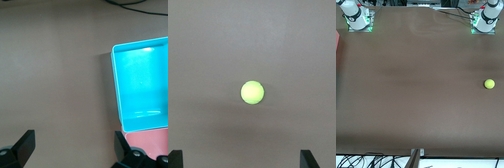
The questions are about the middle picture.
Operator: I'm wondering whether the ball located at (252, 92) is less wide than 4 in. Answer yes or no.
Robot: yes
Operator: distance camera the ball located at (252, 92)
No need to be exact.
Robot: 55 cm
